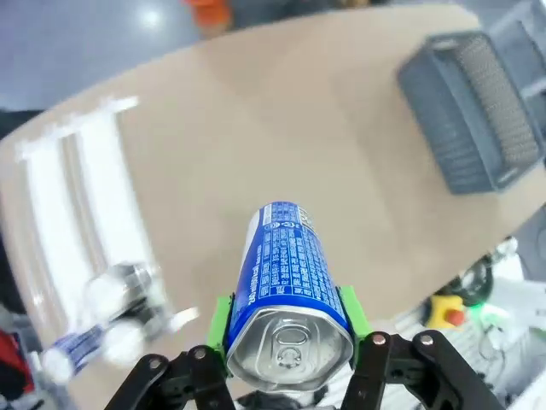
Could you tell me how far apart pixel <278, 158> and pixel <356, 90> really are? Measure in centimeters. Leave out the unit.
20.1
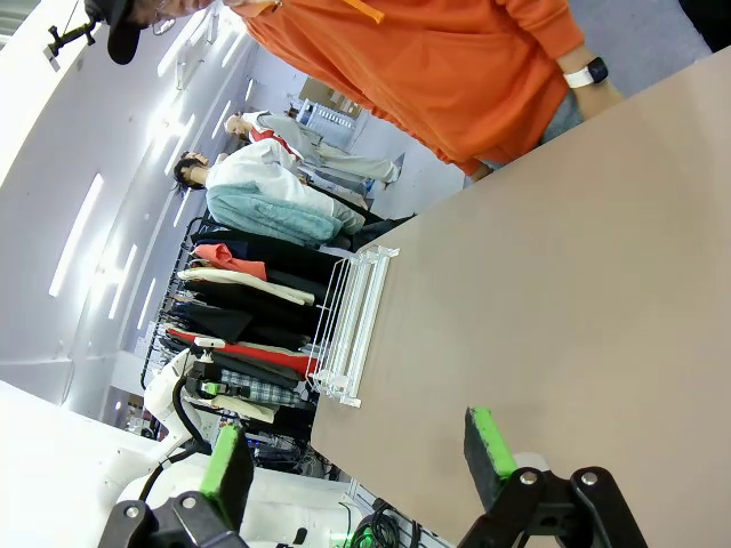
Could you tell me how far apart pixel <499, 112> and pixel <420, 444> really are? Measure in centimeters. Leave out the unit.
56.3
